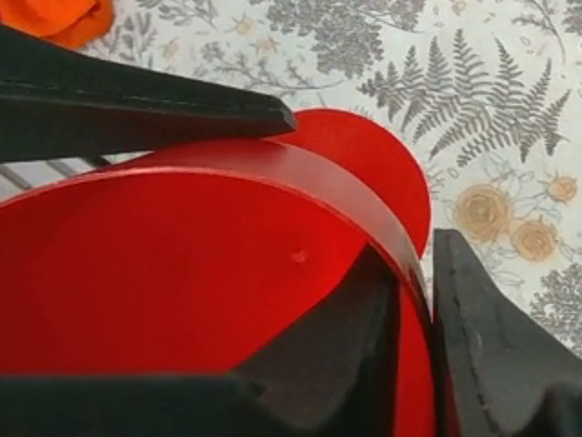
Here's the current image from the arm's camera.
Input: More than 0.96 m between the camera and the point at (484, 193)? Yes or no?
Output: no
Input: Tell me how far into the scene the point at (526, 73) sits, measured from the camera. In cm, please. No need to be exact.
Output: 54 cm
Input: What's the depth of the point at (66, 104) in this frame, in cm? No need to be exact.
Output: 14 cm
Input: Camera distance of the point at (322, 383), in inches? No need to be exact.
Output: 3 in
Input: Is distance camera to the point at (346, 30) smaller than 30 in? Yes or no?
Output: yes
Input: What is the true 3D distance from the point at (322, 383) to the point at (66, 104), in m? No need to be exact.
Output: 0.08 m
